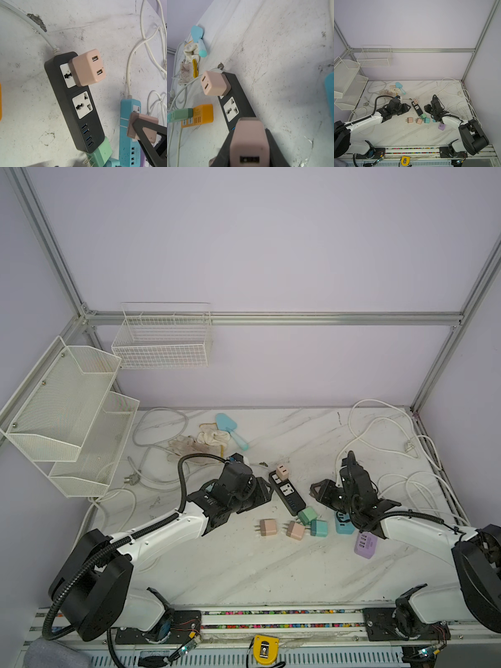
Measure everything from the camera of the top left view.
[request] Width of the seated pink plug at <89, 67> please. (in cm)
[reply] About 4.8cm
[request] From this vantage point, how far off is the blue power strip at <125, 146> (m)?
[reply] About 0.309m
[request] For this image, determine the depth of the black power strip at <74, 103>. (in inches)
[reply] About 8.0in
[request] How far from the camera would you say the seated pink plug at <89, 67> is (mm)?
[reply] About 170mm
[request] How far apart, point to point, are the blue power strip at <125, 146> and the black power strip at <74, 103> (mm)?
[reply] About 183mm
